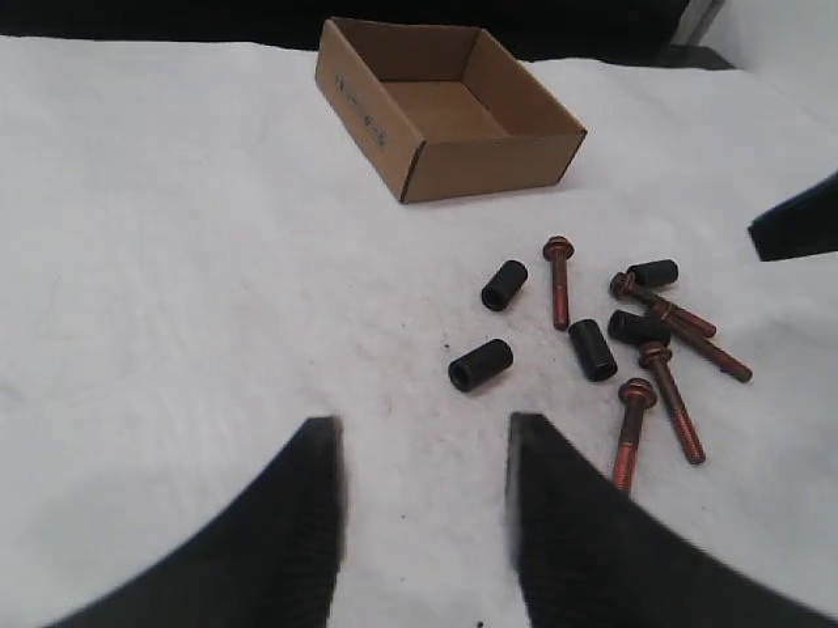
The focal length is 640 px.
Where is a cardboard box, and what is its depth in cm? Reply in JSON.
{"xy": [440, 107], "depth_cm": 53.3}
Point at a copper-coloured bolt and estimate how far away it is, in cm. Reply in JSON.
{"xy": [656, 353], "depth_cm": 38.5}
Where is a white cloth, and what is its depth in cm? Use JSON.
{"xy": [219, 281], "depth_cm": 34.3}
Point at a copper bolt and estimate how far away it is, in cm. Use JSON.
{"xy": [638, 398], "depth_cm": 36.0}
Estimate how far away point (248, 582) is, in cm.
6.9
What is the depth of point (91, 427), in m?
0.27
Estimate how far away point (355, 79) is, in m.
0.45
